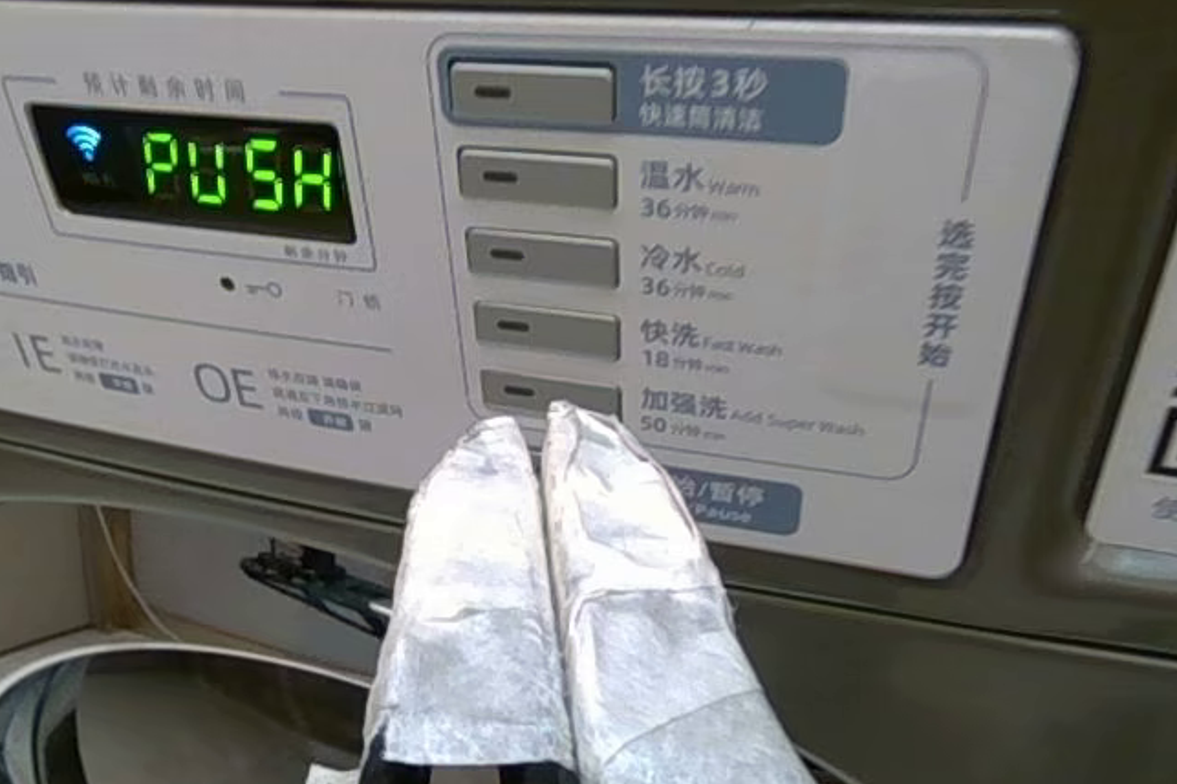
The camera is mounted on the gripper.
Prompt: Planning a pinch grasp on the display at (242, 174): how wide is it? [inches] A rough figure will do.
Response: 1

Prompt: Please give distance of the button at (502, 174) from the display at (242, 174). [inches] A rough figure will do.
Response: 2

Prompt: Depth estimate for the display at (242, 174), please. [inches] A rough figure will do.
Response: 10

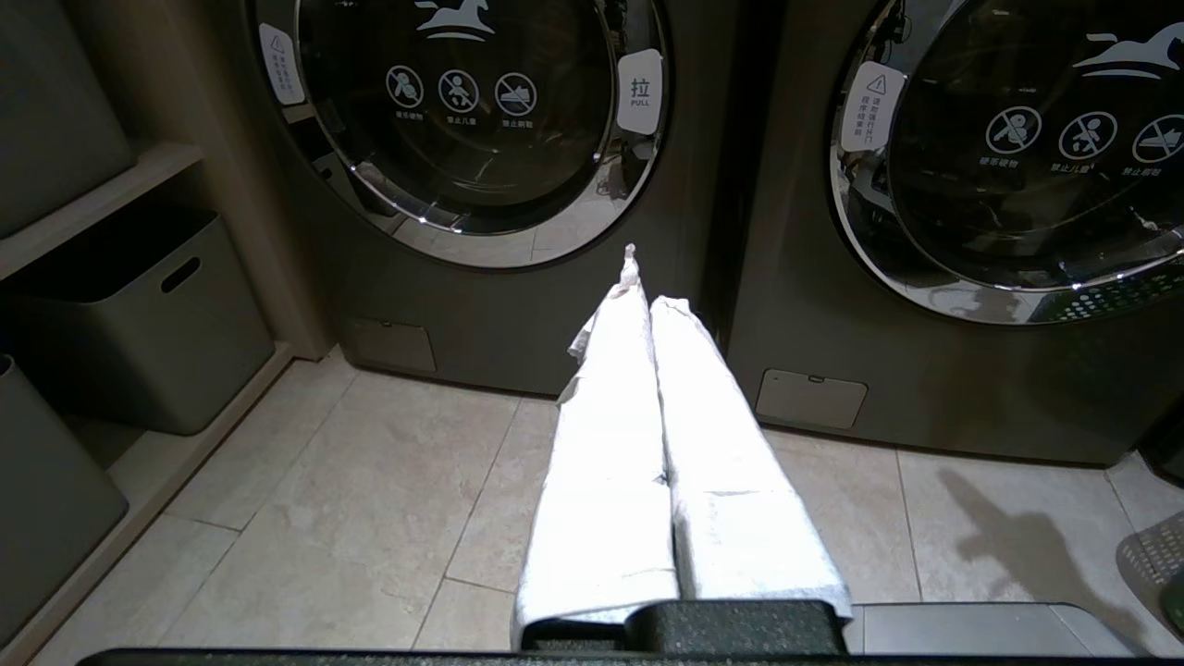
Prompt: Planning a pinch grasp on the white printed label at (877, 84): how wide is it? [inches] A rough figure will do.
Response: 2

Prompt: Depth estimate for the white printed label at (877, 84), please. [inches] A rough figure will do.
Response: 26

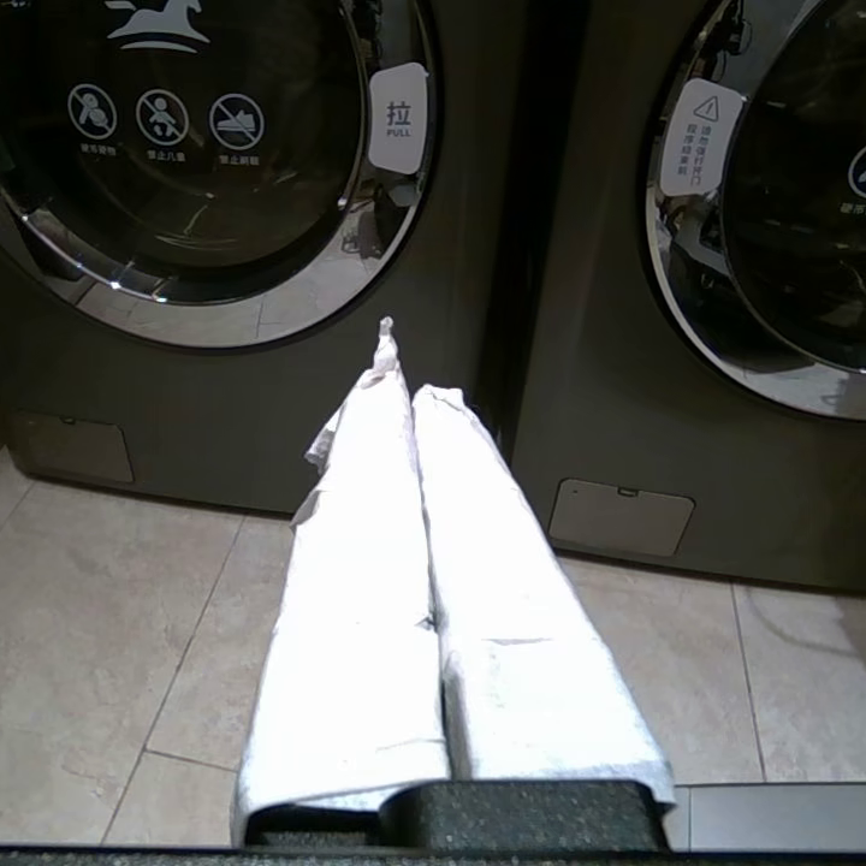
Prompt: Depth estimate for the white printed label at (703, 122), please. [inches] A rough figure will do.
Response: 27

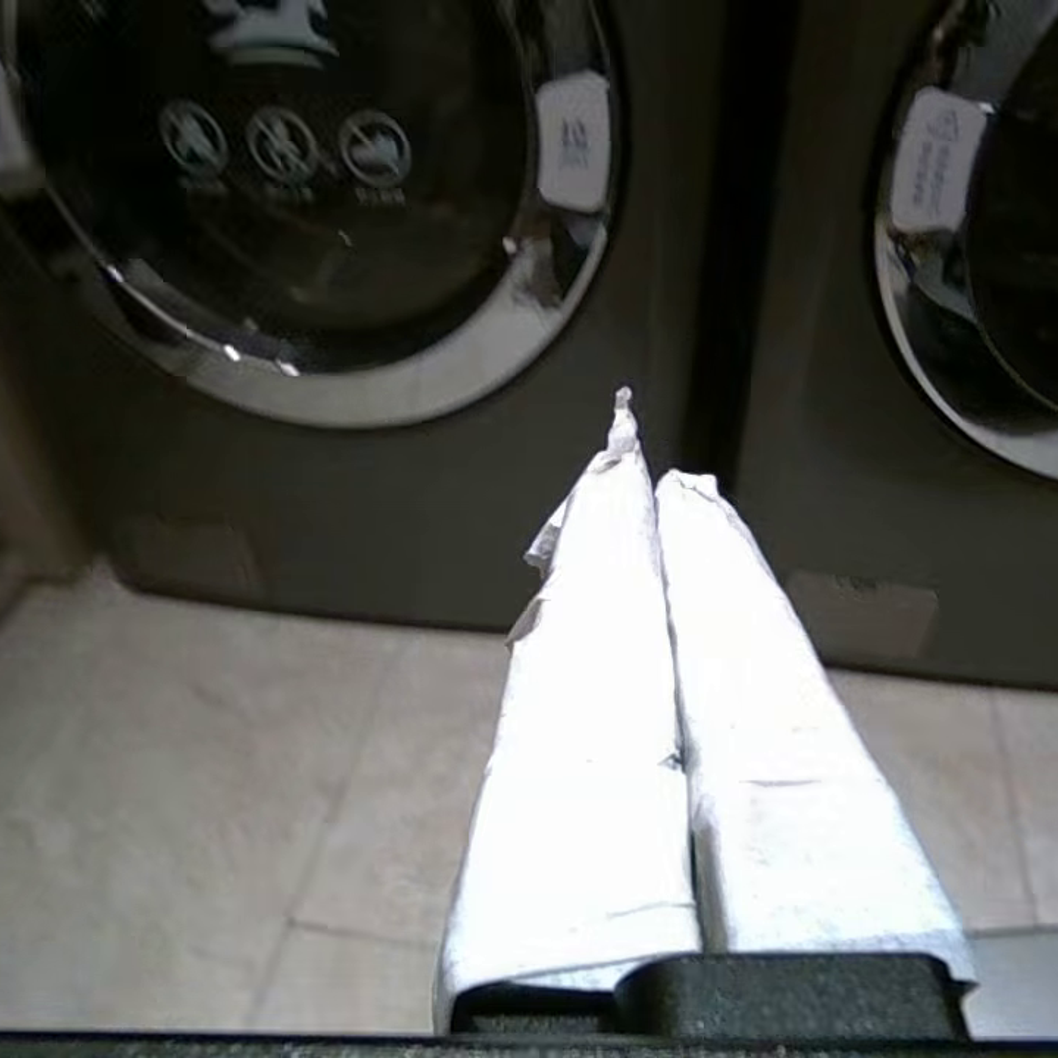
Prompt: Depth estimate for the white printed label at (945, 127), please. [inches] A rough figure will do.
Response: 27

